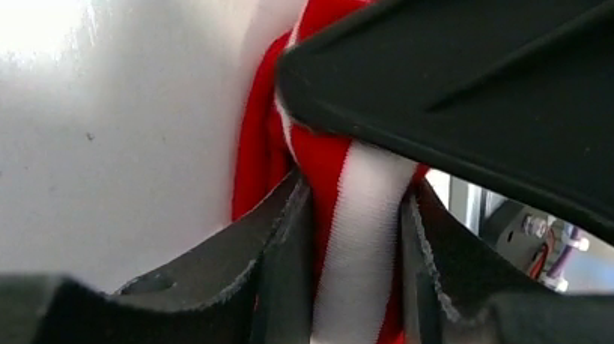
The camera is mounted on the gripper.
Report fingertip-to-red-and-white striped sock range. Around 30 millimeters.
